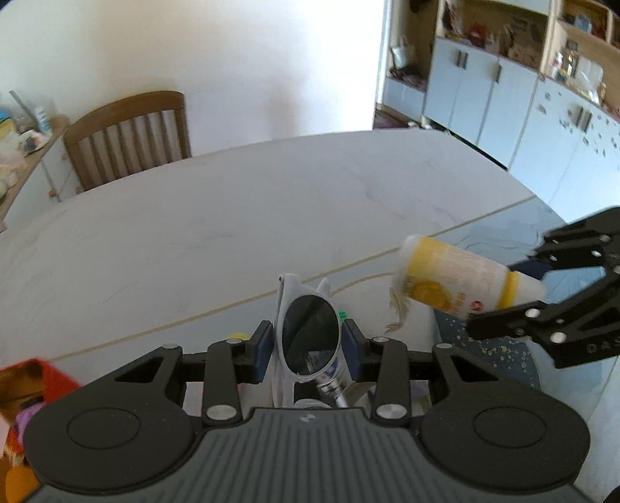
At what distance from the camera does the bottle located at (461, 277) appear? 6.4 in
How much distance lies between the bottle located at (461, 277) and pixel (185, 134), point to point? 37.9 in
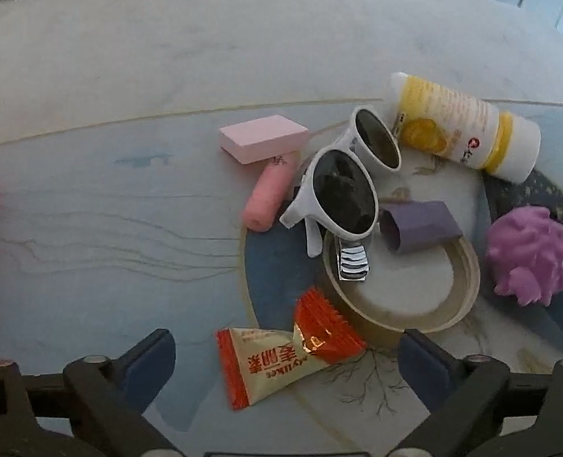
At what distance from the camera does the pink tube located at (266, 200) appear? 8.5 in
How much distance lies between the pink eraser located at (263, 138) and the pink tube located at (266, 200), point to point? 1.6 in
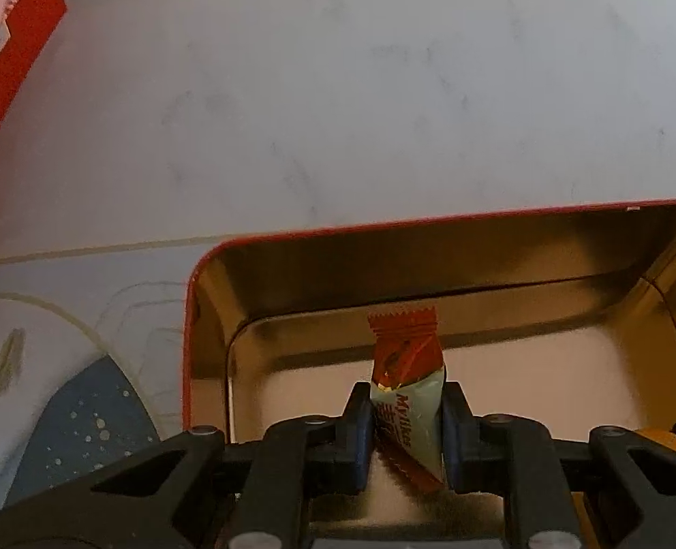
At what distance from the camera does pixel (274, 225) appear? 9.0 in
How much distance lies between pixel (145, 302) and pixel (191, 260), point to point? 1.1 in
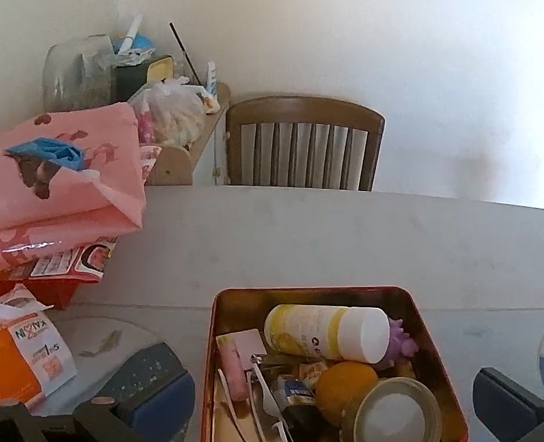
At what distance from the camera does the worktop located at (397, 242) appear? 23.3 in
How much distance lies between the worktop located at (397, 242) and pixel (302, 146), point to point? 29.7 in
